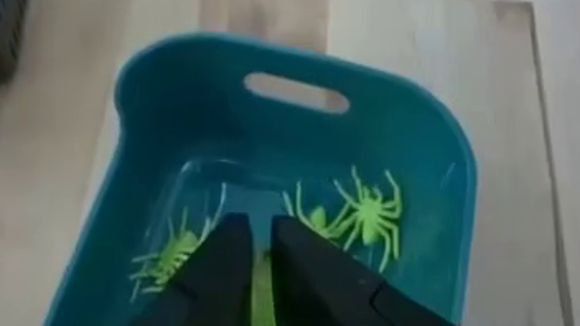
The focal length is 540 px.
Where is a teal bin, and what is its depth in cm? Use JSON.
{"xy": [228, 150], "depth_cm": 19.9}
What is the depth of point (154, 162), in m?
0.188
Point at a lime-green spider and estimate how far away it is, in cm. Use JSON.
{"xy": [374, 214], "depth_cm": 18.0}
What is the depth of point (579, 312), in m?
0.178
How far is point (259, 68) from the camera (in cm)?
16.4
